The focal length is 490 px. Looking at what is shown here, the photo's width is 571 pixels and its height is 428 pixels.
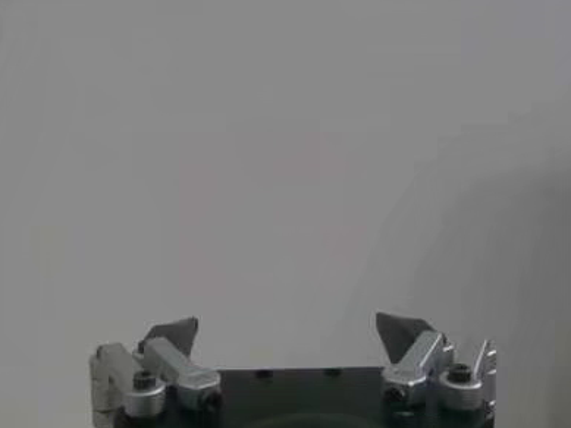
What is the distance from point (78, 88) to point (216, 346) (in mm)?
329

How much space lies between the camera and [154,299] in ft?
1.704

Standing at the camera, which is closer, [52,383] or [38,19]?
[52,383]

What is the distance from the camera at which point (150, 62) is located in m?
0.558

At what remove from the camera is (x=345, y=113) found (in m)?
0.573

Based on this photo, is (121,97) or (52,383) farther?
(121,97)

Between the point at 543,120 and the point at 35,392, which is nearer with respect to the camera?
the point at 35,392

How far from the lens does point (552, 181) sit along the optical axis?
58.7cm

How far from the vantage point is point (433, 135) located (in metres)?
0.580

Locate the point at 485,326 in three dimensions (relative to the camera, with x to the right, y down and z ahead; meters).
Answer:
(0.226, 0.127, 0.549)

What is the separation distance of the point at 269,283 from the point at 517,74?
1.316 ft

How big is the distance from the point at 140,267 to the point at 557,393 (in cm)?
48.7

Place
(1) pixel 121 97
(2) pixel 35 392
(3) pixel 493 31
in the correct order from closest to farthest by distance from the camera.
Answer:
1. (2) pixel 35 392
2. (1) pixel 121 97
3. (3) pixel 493 31

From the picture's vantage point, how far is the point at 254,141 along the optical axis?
55.7cm

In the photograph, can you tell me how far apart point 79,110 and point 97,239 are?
0.487 ft

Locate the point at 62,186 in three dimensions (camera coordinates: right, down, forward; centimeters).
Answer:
(-24.7, -3.0, 52.8)

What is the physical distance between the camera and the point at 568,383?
1.795 ft

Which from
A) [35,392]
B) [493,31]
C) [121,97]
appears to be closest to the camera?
[35,392]

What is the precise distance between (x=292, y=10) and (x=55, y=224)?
37.1 centimetres

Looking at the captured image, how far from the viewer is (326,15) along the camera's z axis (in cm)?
58.8

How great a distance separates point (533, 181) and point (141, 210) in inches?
18.15

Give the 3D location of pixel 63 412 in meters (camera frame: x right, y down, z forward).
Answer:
(-0.231, 0.207, 0.492)

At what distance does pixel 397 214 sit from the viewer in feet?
1.838
